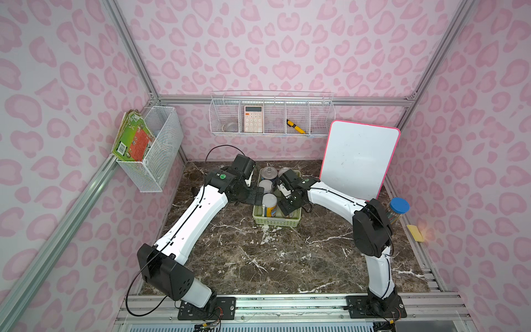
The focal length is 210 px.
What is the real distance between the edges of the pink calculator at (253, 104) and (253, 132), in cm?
12.7
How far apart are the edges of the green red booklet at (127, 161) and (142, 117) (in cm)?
17.5
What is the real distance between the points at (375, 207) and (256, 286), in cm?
54.5
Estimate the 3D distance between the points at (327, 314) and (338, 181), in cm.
53.7
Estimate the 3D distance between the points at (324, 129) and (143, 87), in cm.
83.7
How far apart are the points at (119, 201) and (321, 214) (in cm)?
83.9
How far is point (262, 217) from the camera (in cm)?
92.4
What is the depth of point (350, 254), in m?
0.88
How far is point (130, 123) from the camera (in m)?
0.72
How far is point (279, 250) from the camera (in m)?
0.89
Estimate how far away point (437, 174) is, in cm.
88.4
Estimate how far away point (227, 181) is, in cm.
52.2
